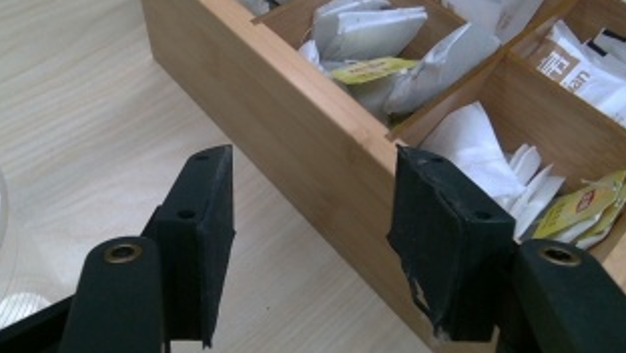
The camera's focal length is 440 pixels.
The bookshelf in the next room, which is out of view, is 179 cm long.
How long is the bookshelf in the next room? The bookshelf is 179 cm long.
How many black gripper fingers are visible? Two fingers.
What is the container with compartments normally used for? It is used for keeping small items sorted and stored.
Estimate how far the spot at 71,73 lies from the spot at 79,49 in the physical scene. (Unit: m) 0.020
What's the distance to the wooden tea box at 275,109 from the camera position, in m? 0.172
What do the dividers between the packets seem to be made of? They seem to be made of wood or bamboo.
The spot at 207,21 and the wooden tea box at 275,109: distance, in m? 0.047
